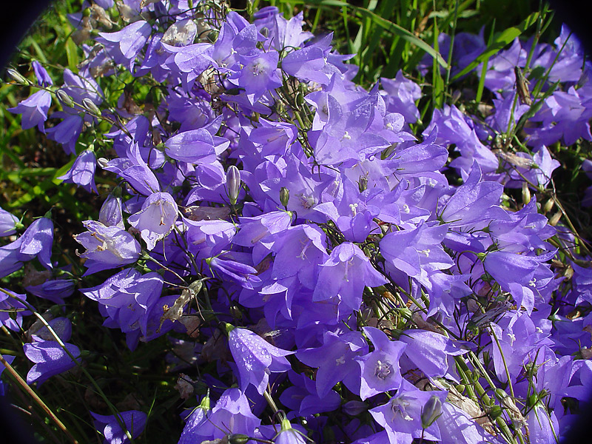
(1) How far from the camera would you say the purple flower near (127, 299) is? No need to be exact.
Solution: 22 centimetres
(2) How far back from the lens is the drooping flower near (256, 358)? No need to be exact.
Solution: 19 centimetres
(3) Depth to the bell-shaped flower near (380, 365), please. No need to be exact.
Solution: 19 centimetres
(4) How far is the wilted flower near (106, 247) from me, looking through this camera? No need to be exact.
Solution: 20 centimetres
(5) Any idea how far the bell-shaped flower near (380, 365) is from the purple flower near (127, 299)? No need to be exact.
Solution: 9 centimetres
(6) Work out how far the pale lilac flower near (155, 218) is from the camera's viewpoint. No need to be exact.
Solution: 21 centimetres
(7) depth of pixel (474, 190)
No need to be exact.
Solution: 22 centimetres
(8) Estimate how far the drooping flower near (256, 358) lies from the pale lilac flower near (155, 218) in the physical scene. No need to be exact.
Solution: 6 centimetres
